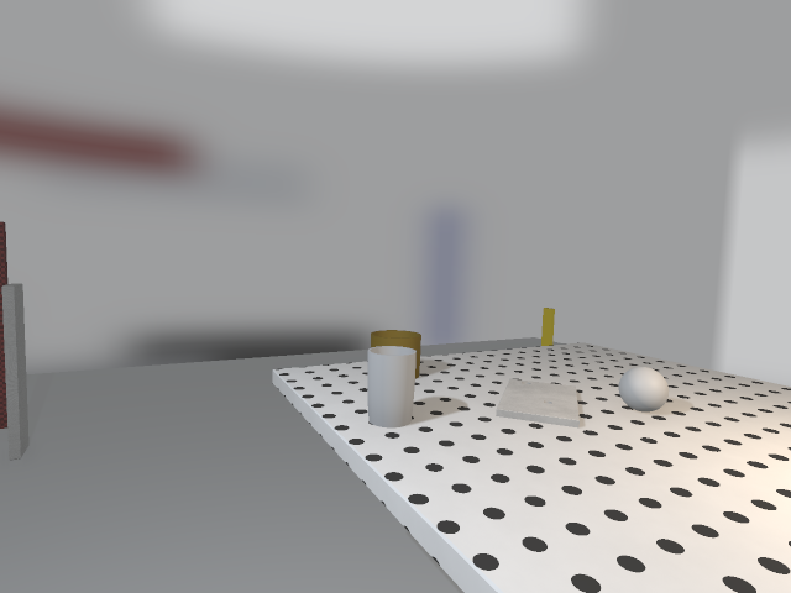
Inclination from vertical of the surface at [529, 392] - 90°
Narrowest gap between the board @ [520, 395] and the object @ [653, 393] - 6.5 centimeters
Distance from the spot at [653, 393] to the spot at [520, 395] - 19.4 centimeters
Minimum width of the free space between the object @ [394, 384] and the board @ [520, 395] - 12.9 centimeters
